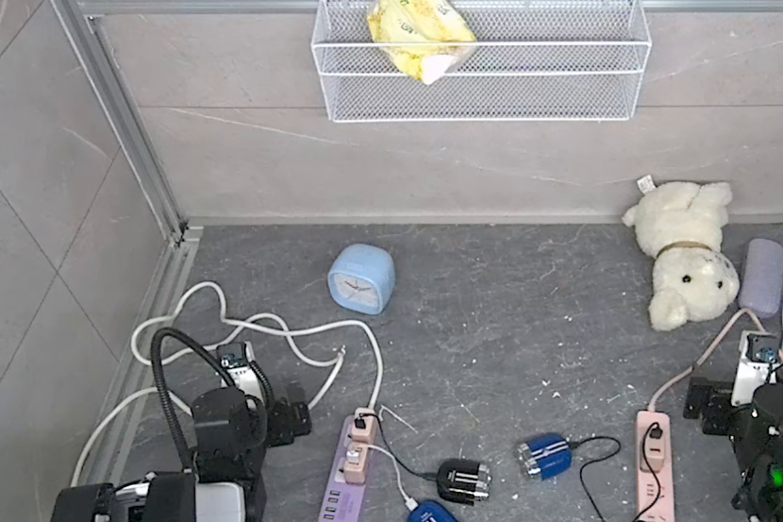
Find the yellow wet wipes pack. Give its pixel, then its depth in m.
(419, 29), 0.881 m
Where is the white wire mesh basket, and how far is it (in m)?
(528, 60), 0.908 m
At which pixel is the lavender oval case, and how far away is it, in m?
(763, 261), 1.140 m
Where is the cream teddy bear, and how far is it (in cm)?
(680, 222), 111.0 cm
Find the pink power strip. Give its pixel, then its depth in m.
(653, 446), 0.876 m
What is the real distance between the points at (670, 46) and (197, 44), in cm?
69.3
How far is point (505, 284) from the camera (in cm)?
114.3
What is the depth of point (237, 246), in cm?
120.2
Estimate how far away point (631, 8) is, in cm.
93.2
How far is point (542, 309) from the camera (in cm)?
111.3
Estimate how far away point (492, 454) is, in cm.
95.1
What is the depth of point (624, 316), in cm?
110.3
